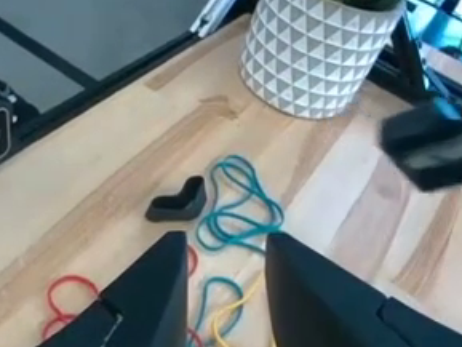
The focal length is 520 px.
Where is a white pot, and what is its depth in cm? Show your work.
Location: (317, 39)
Edge pixels: (251, 24), (371, 66)
Size in pixels = √((371 − 251)² + (66 − 24)²) = 127 px
Physical size ≈ 12.1 cm
Distance = focal length × physical size ÷ size in pixels = 520 × 12.1 ÷ 127 = 49.5 cm
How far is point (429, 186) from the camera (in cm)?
28.7
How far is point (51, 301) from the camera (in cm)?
31.7
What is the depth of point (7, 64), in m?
1.789
